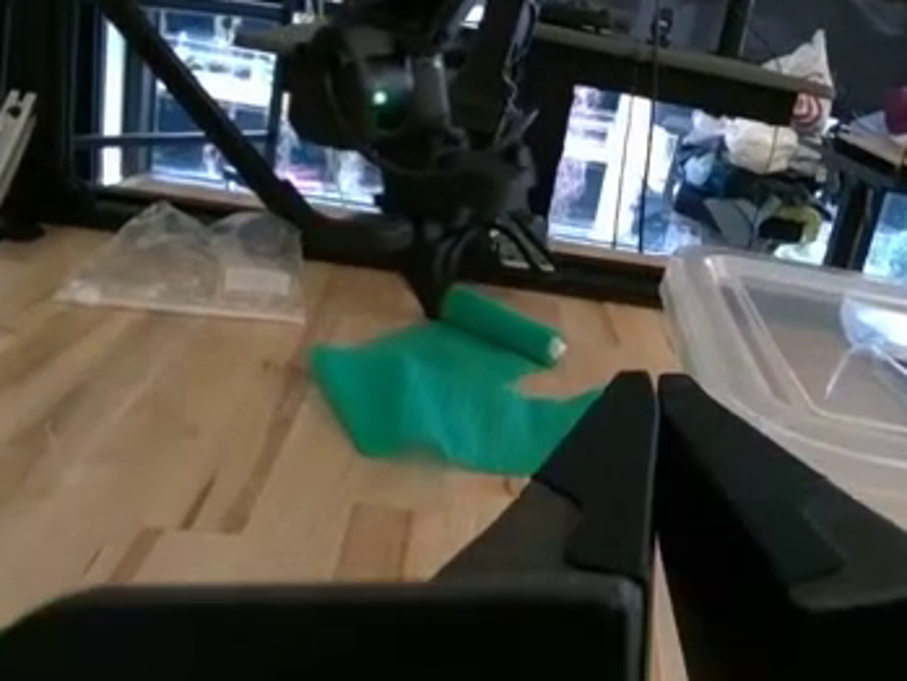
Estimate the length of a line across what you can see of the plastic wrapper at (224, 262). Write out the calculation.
True size ≈ 15.2 cm
Edge pixels: (98, 252), (302, 269)
Size in the image = √((302 - 98)² + (269 - 252)²) = 205 px
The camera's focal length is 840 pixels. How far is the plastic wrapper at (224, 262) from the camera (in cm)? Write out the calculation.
Distance = focal length × true size / size in the image = 840 × 15.2 / 205 = 62.3 cm
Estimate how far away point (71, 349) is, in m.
0.50
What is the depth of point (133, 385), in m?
0.48
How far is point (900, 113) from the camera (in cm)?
242.9
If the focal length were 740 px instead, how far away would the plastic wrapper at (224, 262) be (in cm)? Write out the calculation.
Distance = focal length × true size / size in the image = 740 × 15.2 / 205 = 54.9 cm
